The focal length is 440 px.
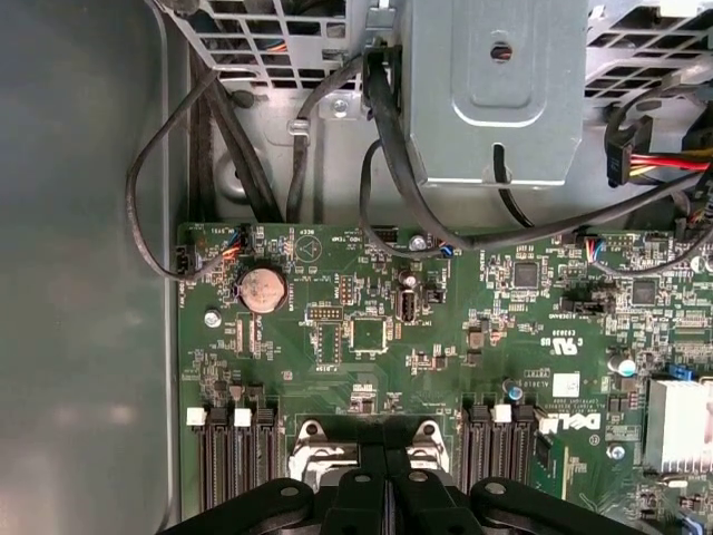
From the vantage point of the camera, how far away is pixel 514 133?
121 mm

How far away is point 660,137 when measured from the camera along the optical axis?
0.708ft

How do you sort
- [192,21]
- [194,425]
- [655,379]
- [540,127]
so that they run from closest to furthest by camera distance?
1. [540,127]
2. [192,21]
3. [194,425]
4. [655,379]

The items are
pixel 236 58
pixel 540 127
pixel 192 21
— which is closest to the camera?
pixel 540 127

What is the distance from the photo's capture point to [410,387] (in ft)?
0.687

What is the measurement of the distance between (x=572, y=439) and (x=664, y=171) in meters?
0.135

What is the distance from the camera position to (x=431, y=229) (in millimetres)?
154

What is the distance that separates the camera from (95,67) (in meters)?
0.139

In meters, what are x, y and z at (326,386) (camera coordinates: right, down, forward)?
(-0.014, 0.053, 0.208)

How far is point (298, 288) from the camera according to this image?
0.672 feet

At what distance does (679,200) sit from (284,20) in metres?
0.191

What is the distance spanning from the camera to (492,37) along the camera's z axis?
0.119 m

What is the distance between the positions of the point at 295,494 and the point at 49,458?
0.232ft

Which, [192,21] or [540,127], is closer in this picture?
[540,127]

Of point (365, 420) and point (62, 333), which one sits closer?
point (62, 333)

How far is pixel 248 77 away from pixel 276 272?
8.6cm

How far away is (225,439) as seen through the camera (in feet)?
0.668

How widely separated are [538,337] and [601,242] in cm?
5.2

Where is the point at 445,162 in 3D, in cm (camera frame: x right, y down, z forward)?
(2.4, -3.1, 12.1)

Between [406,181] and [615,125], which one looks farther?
[615,125]

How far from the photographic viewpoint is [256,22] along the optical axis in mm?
143

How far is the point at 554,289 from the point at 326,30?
15.0 centimetres

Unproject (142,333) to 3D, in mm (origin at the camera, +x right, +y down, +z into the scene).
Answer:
(-86, 24, 175)
